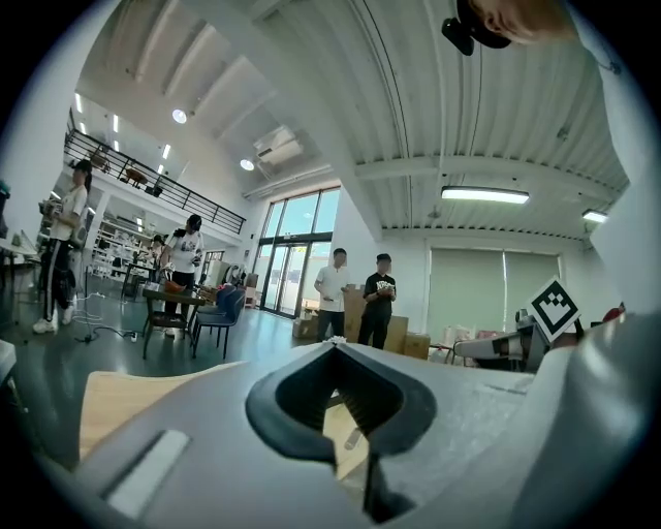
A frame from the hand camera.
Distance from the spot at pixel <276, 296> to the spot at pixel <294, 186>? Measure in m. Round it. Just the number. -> 3.8
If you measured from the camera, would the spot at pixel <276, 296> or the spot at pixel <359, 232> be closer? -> spot at pixel <359, 232>
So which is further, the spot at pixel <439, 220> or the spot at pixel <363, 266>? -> spot at pixel <363, 266>
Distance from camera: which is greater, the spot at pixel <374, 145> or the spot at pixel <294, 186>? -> spot at pixel <294, 186>
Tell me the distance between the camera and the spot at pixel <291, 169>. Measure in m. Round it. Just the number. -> 4.9
